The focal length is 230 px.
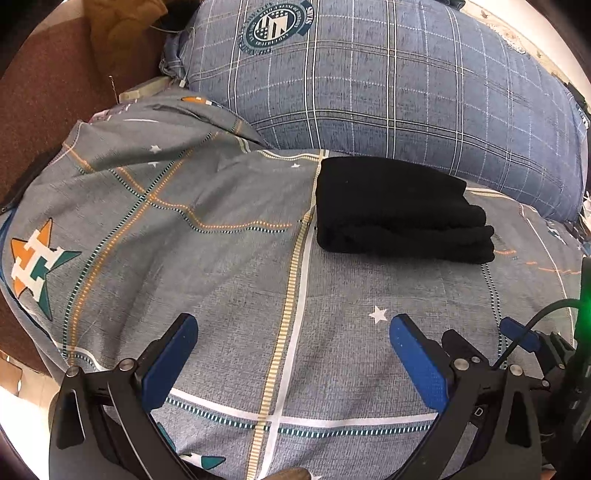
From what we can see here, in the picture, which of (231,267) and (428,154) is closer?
(231,267)

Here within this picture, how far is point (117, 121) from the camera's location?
237 mm

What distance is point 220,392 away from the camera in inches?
5.81

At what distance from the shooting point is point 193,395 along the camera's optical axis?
0.144 meters

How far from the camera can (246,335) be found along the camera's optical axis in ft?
0.584

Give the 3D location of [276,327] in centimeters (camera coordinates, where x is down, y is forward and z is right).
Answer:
(6.6, 18.2, -1.4)

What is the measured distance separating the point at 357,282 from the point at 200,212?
205 mm

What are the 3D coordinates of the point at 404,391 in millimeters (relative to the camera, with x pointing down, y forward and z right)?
(116, 141, 90)

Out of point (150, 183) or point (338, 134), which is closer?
point (150, 183)

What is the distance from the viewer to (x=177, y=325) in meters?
0.091

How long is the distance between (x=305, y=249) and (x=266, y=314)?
0.263 feet

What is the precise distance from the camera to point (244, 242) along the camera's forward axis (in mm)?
249

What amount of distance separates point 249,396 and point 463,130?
1.825 feet

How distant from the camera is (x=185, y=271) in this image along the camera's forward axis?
0.225m

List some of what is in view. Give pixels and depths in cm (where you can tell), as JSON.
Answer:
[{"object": "black cable", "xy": [532, 325]}, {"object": "blue plaid pillow", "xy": [388, 81], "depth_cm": 31.8}, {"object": "pants", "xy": [403, 211], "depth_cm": 19.3}, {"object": "grey quilt", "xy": [222, 277], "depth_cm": 21.8}]

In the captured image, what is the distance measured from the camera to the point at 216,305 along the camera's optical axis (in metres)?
0.196

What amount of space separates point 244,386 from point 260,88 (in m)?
0.473

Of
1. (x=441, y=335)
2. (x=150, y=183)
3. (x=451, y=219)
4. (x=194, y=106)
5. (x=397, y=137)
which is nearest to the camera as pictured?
(x=441, y=335)
